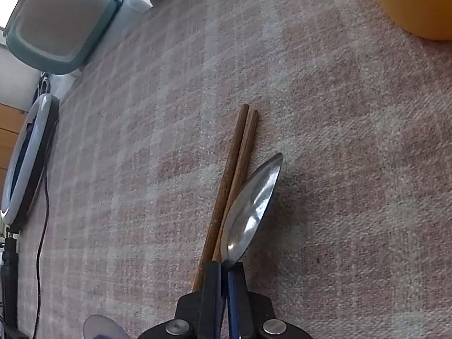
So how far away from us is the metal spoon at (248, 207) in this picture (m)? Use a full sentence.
Relative to the camera, the metal spoon at (248, 207) sits at a depth of 0.118 m.

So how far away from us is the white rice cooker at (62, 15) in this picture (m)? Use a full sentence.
Relative to the camera, the white rice cooker at (62, 15) sits at a depth of 0.330 m.

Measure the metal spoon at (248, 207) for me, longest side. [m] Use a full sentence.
The true length of the metal spoon at (248, 207), not its pixel size, is 0.048 m.

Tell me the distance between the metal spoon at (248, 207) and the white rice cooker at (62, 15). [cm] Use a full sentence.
The direct distance between the metal spoon at (248, 207) and the white rice cooker at (62, 15) works out to 41.4 cm.

